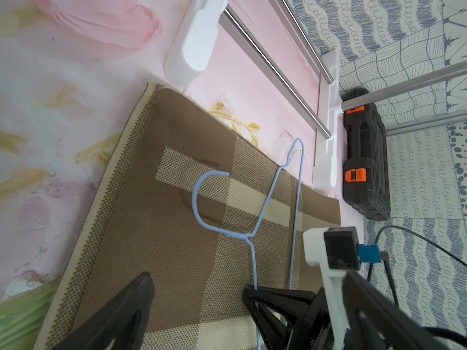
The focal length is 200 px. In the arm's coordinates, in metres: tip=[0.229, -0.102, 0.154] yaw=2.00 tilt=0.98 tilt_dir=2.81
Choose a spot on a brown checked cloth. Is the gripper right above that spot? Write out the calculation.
Brown checked cloth: at (141, 232)
Spot straight below the gripper: (155, 248)
Gap right in the image ≈ -0.013 m
Gap up in the image ≈ 0.013 m
Image right, in the arm's axes = (cos(yaw), sin(yaw)) = (cos(2.00), sin(2.00)) = (-0.416, 0.909)
Image up, in the arm's axes = (-sin(yaw), cos(yaw)) = (-0.909, -0.416)
Move = gap right * image right + gap up * image up = -0.013 * (-0.416, 0.909) + 0.013 * (-0.909, -0.416) = (-0.006, -0.017) m
Goal = tip + move = (0.229, -0.102) + (-0.006, -0.017) = (0.223, -0.119) m
Length of the move = sqrt((-0.006)^2 + (-0.017)^2) = 0.018 m
Lined up (within 0.02 m)? 0.018 < 0.02, so yes
